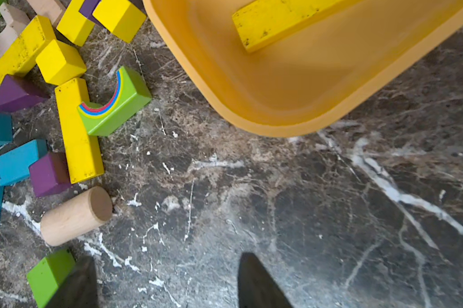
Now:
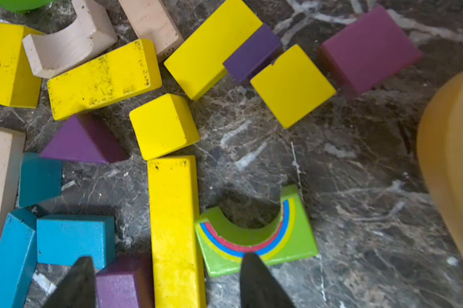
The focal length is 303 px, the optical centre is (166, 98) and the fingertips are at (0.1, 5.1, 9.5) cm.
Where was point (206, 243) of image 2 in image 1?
[84, 115]
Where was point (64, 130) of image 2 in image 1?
[3, 87]
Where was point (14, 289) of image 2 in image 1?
out of view
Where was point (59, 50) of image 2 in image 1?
out of view
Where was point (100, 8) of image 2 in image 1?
[20, 12]
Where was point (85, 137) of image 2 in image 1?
[18, 88]
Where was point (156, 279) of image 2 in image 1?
[68, 159]
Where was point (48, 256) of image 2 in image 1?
[6, 177]
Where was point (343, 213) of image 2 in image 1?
[165, 78]
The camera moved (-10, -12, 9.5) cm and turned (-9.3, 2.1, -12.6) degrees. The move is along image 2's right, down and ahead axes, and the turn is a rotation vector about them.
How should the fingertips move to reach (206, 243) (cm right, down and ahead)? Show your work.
Match in image 1: (84, 115)
Lens distortion: small
Corrected for the turn = (84, 115) rotated by (9.3, -2.1, 12.6) degrees = (75, 46)
Disparity in y = 46 - 243 = -197 px
Pixels from centre = 46 - 98 = -52 px
Depth = (focal length * move down - pixels from centre * move ahead) / disparity = (303 * (-12) - (-52) * 9.5) / (-197) = (-3636 - (-494)) / (-197) = -3142 / (-197) = 15.9 cm
Right of the camera ≈ 2.1 cm
Down from the camera ≈ 7.2 cm
Offset = (right, down, depth) - fingertips = (2.1, 7.2, 15.9) - (0.1, 5.1, 9.5) = (2.0, 2.1, 6.4) cm
Between the fingers? no
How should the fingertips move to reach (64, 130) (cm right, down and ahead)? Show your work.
Match in image 1: (3, 87)
Lens distortion: small
Corrected for the turn = (3, 87) rotated by (9.3, -2.1, 12.6) degrees = (-4, -2)
Disparity in y = -2 - 130 = -132 px
Pixels from centre = -2 - 98 = -100 px
Depth = (focal length * move down - pixels from centre * move ahead) / disparity = (303 * (-12) - (-100) * 9.5) / (-132) = (-3636 - (-950)) / (-132) = -2686 / (-132) = 20.3 cm
Right of the camera = (x - centre x) * depth / focal length = (64 - 166) * 20.3 / 303 = -6.8 cm
Down from the camera = (y - centre y) * depth / focal length = (130 - 98) * 20.3 / 303 = 2.1 cm
Offset = (right, down, depth) - fingertips = (-6.8, 2.1, 20.3) - (0.1, 5.1, 9.5) = (-6.9, -3.0, 10.8) cm
Between the fingers? no
